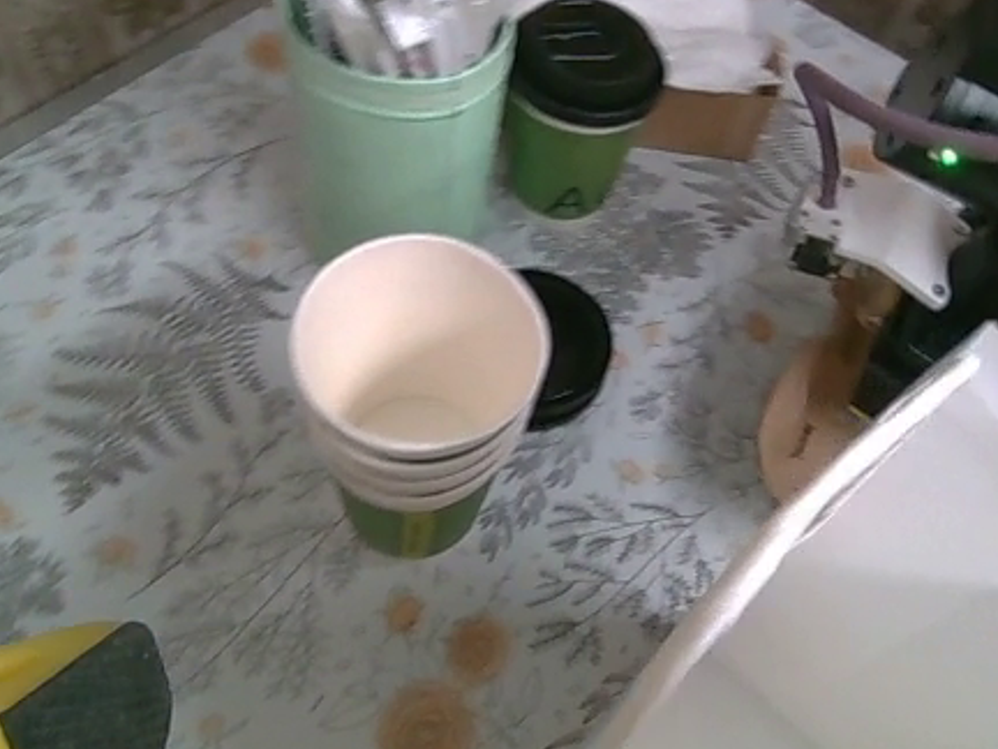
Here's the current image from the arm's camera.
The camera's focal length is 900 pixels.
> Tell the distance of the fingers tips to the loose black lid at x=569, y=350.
38.4 centimetres
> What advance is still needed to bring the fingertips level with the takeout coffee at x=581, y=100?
39.2 centimetres
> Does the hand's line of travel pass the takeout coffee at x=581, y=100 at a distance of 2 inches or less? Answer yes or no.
yes
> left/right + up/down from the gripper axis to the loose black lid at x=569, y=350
left by 0.9 centimetres, then down by 14.5 centimetres
